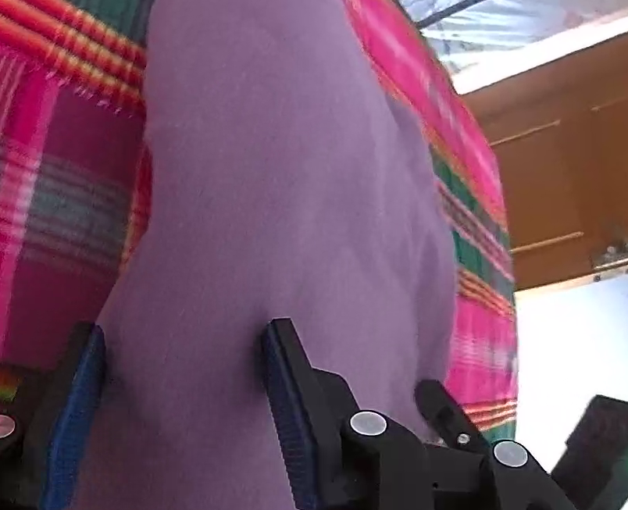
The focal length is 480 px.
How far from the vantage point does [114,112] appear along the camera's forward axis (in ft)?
0.445

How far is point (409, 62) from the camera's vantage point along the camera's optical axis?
42.0 centimetres

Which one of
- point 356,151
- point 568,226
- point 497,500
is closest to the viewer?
point 497,500

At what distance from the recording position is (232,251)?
0.394 ft

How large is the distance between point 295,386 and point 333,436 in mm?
17

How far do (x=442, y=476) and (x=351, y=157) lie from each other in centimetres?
11.0

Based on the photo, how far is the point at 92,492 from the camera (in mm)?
100

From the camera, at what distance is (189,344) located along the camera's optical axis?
0.111m

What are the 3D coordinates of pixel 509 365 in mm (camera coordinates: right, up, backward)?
(246, -137, -546)

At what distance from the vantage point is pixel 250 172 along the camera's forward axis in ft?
0.416

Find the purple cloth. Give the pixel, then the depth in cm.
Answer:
(293,172), 13.7 cm

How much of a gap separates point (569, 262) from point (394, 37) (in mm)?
1048

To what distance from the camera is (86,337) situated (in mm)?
97

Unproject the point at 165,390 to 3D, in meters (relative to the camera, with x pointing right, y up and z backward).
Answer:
(-0.034, -0.033, -0.107)

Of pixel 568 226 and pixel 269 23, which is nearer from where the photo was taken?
pixel 269 23

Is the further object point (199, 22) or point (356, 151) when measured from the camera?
point (356, 151)

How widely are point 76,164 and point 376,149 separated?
0.359 ft

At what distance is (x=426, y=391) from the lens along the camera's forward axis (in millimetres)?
211
